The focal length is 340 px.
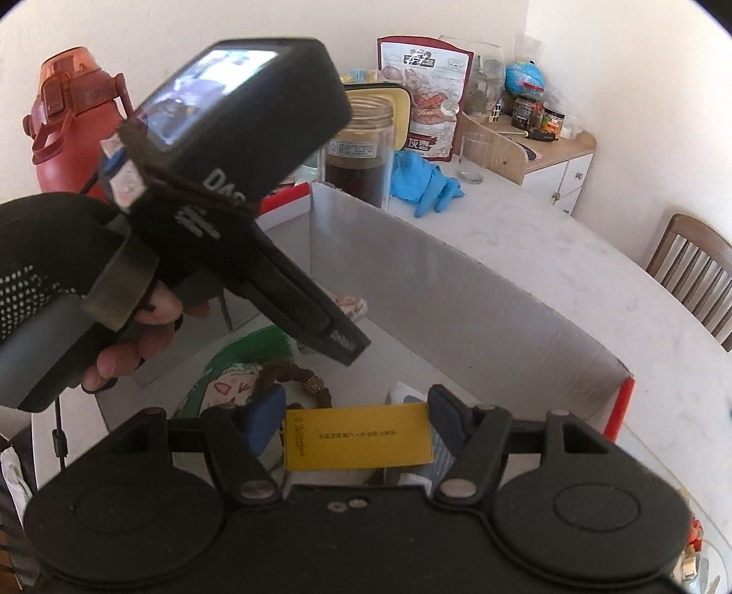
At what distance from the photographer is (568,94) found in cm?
78.4

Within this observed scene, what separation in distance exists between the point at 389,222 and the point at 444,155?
1.403 feet

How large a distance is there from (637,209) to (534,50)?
62.8cm

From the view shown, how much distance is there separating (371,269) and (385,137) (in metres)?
0.10

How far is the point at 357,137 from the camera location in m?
0.23

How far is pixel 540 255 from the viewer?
0.40m

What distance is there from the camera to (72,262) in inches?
2.92

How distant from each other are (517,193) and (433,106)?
20.8 cm

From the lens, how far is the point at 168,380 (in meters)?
0.25

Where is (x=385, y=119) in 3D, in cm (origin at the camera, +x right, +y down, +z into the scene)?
(2.0, -14.4, 22.7)

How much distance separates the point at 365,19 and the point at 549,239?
21.81 inches

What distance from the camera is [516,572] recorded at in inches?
1.38

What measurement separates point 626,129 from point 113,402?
130.2 cm

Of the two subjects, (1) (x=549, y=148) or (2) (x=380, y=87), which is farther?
(1) (x=549, y=148)

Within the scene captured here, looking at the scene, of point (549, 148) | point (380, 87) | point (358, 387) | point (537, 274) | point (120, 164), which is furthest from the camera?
point (549, 148)

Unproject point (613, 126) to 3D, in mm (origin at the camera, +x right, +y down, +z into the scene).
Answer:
(795, -582, 721)

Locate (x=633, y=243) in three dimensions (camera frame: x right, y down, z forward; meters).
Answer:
(0.914, -0.230, 0.848)

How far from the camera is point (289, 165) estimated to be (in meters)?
0.09

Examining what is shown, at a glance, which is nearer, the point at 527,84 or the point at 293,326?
the point at 293,326

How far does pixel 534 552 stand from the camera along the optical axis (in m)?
0.04

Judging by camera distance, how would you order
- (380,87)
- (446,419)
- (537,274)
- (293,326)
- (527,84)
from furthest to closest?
(527,84) > (380,87) > (537,274) > (293,326) > (446,419)

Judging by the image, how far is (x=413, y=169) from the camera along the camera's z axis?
0.45m

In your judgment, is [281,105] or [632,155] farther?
[632,155]
